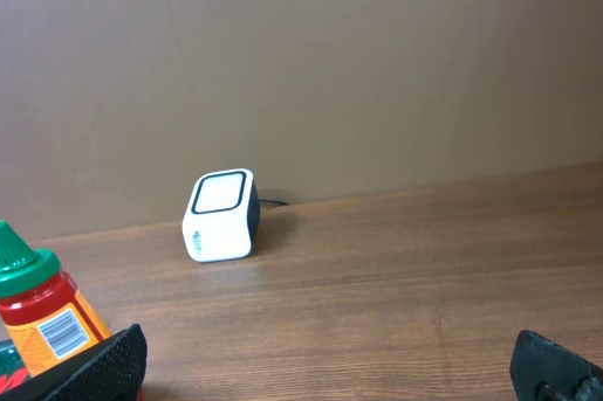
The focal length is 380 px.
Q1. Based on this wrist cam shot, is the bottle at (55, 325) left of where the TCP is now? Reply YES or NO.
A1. YES

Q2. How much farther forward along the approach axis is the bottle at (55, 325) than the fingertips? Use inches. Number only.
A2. 2.1

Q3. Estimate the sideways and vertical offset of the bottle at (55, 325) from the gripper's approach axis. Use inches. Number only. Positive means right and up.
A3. [-4.6, -1.7]

